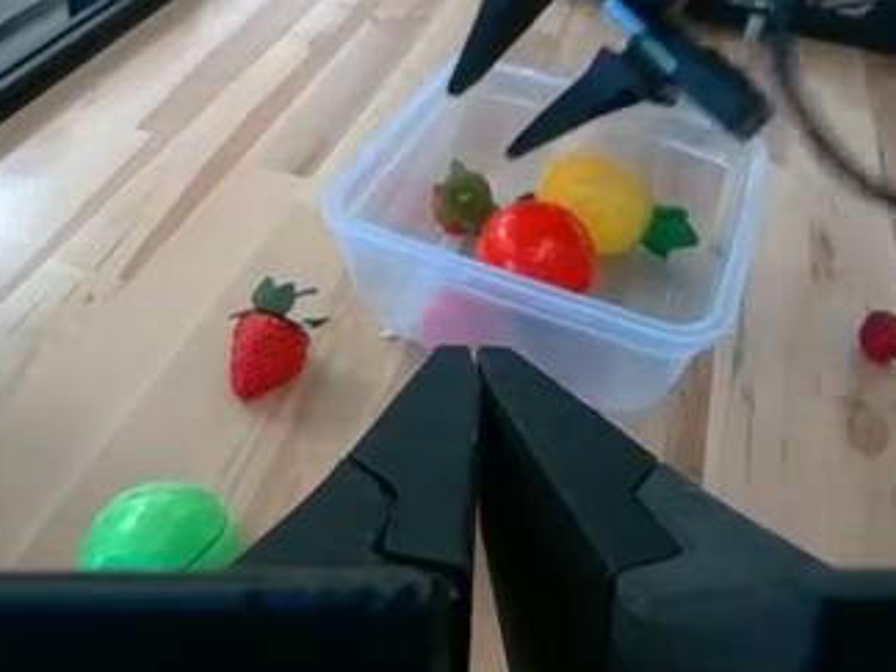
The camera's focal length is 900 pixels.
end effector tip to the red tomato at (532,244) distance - 28.0 centimetres
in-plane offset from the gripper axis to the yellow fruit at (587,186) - right: 7.4 centimetres and down: 6.8 centimetres
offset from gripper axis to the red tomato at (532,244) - right: 4.2 centimetres and down: 7.9 centimetres
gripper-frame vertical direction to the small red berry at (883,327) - down
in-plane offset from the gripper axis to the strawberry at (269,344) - left: 6.7 centimetres and down: 11.0 centimetres
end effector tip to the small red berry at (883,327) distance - 36.3 centimetres
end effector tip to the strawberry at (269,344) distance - 26.5 centimetres
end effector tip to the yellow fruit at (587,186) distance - 33.1 centimetres
